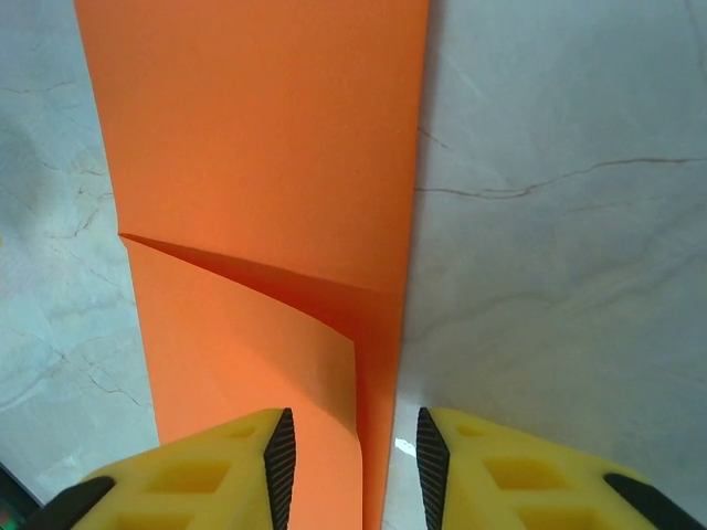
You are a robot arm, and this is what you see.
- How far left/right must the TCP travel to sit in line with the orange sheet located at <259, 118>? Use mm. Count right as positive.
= -21
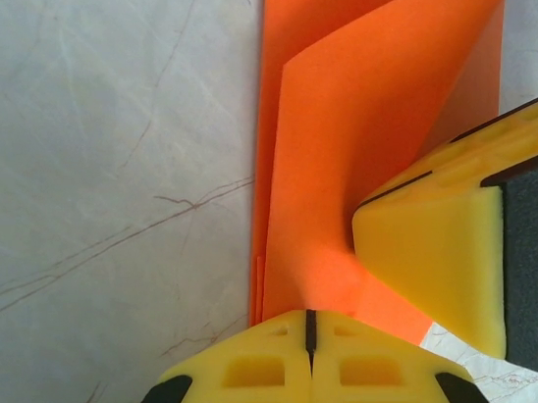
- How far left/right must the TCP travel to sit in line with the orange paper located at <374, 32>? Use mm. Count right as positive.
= 15
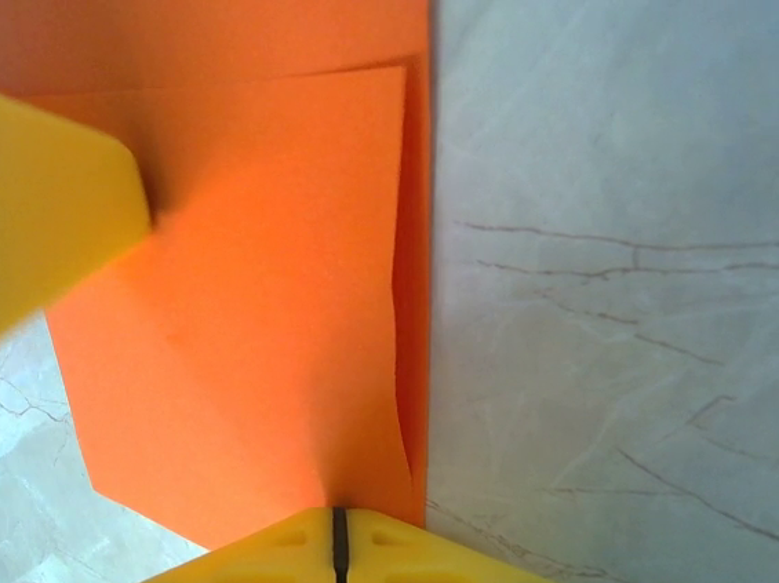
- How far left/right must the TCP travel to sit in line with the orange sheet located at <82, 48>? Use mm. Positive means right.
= -42
